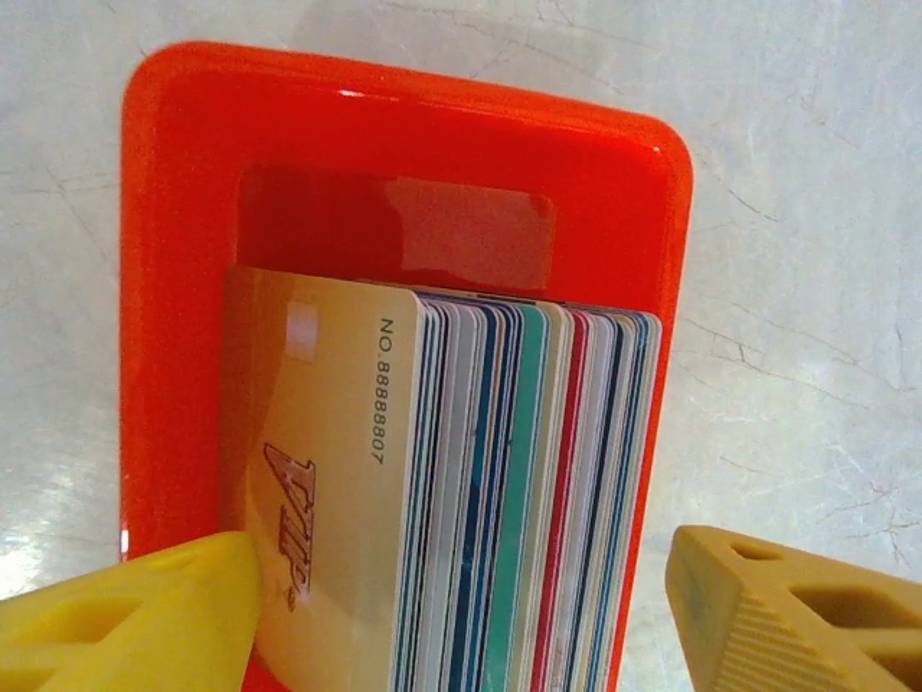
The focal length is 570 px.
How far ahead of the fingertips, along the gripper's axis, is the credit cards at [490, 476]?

0.6 cm.

